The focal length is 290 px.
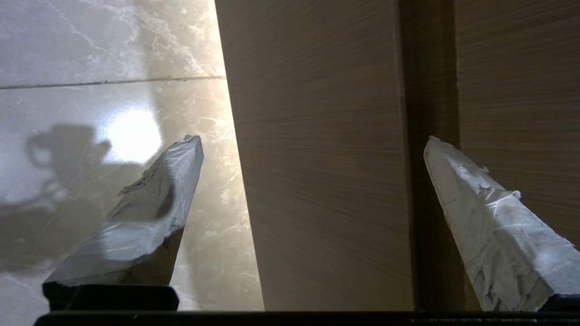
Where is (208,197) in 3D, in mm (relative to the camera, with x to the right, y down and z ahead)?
(-170, 70, 603)

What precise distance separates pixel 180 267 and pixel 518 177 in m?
0.589

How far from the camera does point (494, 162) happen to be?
14.3 centimetres

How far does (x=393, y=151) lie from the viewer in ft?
0.633

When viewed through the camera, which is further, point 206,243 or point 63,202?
point 206,243

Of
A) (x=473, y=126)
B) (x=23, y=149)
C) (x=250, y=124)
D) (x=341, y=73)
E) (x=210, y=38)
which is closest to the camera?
(x=473, y=126)

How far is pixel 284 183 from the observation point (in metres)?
0.319

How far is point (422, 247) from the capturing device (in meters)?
0.191

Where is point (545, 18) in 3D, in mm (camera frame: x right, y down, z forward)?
(104, -59, 119)

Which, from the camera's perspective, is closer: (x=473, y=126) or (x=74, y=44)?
(x=473, y=126)

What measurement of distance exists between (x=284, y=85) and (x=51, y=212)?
1.468 feet

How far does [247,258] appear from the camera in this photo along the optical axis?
0.661 m

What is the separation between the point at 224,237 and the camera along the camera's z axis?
2.065 feet

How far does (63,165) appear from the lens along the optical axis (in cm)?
47.0

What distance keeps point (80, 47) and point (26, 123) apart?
0.145 meters

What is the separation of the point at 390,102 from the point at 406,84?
16 mm

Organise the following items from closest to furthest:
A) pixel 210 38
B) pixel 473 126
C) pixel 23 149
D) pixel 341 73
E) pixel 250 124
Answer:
pixel 473 126, pixel 341 73, pixel 250 124, pixel 23 149, pixel 210 38

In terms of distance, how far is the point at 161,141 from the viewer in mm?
546

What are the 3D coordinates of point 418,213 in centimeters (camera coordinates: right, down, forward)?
(8.2, 3.2, 18.8)

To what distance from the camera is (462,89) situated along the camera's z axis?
0.149 meters

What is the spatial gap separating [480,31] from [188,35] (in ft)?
1.770

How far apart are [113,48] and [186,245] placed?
0.383 m

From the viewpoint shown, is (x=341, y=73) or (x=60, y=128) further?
(x=60, y=128)
